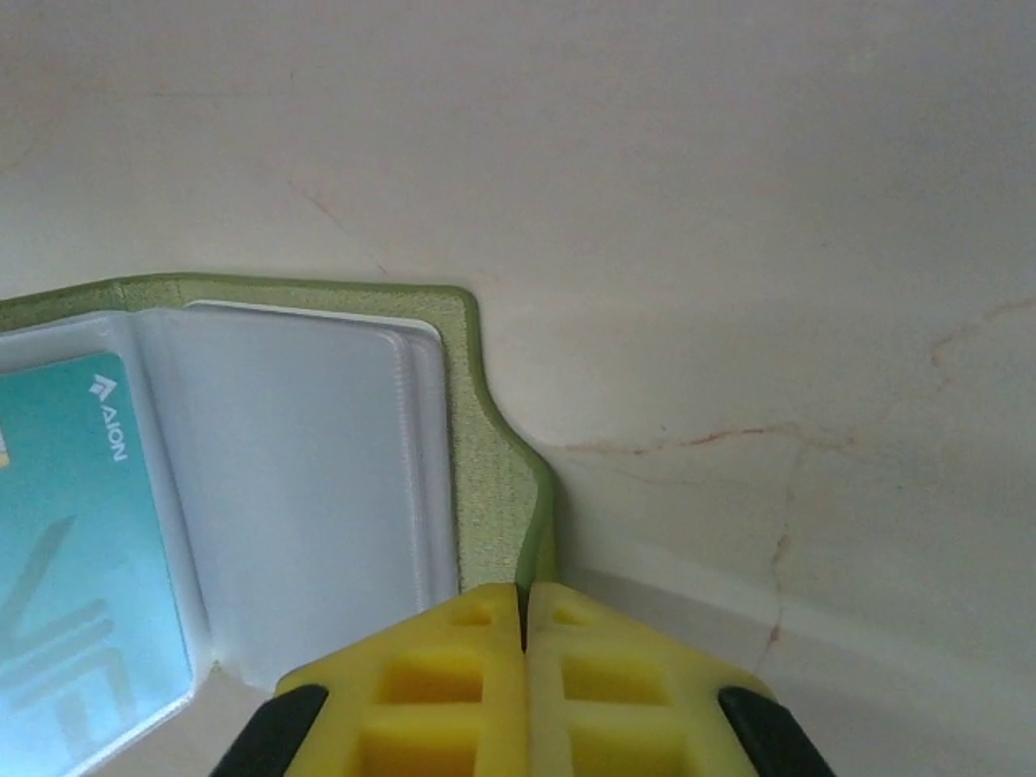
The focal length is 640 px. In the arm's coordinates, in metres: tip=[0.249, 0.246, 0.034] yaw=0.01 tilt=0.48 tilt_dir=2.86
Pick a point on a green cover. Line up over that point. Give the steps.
Green cover: at (502, 481)
Spot straight below the gripper: (579, 543)
Error right in the image ≈ -0.014 m
Error up in the image ≈ 0.010 m
Image right, in the arm's axes = (cos(yaw), sin(yaw)) = (cos(0.01), sin(0.01)) = (1.000, 0.010)
Image up, in the arm's axes = (-sin(yaw), cos(yaw)) = (-0.010, 1.000)
Move = error right × image right + error up × image up = -0.014 × (1.000, 0.010) + 0.010 × (-0.010, 1.000) = (-0.014, 0.010) m
Goal = tip + move = (0.249, 0.246) + (-0.014, 0.010) = (0.235, 0.256) m
Distance to move = √((-0.014)² + 0.010²) = 0.017 m
Already lined up (within 0.02 m)? 0.017 < 0.02, so yes
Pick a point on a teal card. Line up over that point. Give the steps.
Teal card: at (94, 662)
Spot straight below the gripper: (579, 543)
Error right in the image ≈ -0.097 m
Error up in the image ≈ -0.039 m
Image right, in the arm's axes = (cos(yaw), sin(yaw)) = (cos(0.01), sin(0.01)) = (1.000, 0.010)
Image up, in the arm's axes = (-sin(yaw), cos(yaw)) = (-0.010, 1.000)
Move = error right × image right + error up × image up = -0.097 × (1.000, 0.010) + (-0.039) × (-0.010, 1.000) = (-0.097, -0.040) m
Goal = tip + move = (0.249, 0.246) + (-0.097, -0.040) = (0.152, 0.206) m
Distance to move = √((-0.097)² + (-0.040)²) = 0.105 m
Already lined up (within 0.02 m)? 0.105 ≥ 0.02, so no
